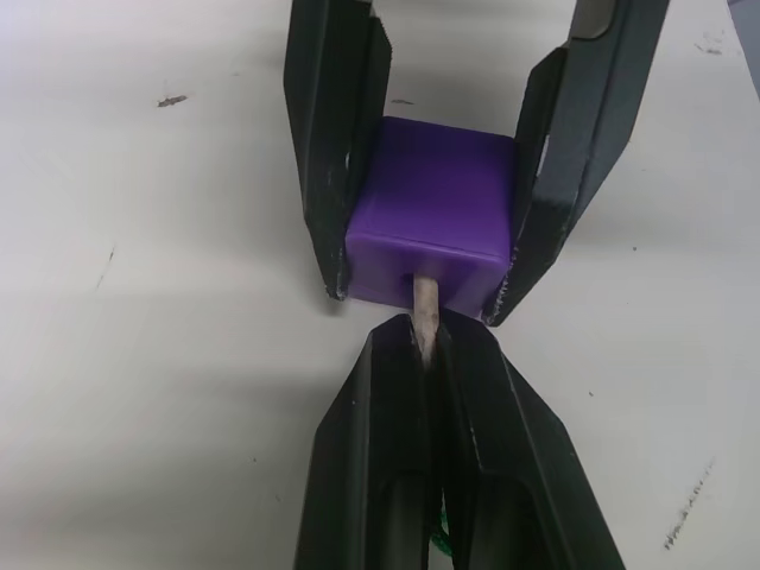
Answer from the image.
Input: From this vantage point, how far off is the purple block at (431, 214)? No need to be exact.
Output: 83 millimeters
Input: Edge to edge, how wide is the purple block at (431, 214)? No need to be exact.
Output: 27 millimeters
